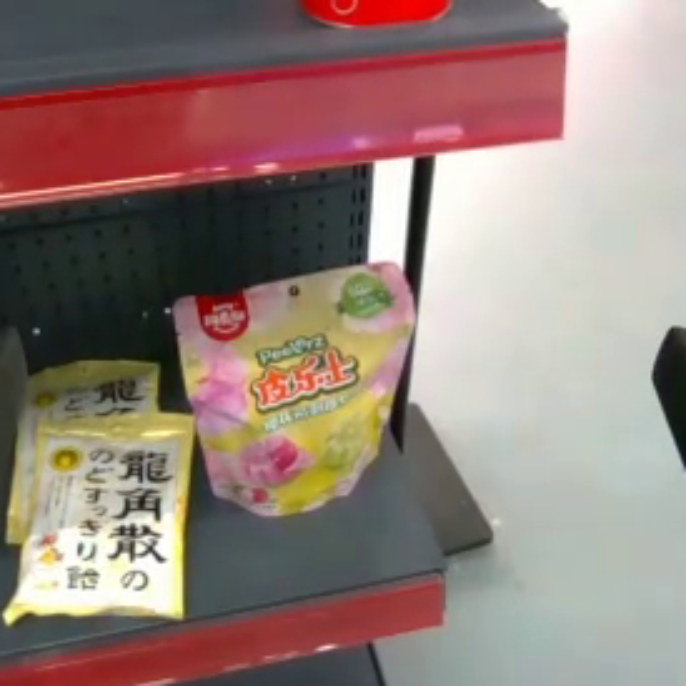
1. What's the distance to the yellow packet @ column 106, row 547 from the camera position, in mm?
628 millimeters or so.
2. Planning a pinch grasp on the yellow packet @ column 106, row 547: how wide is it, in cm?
I'd say 12 centimeters.
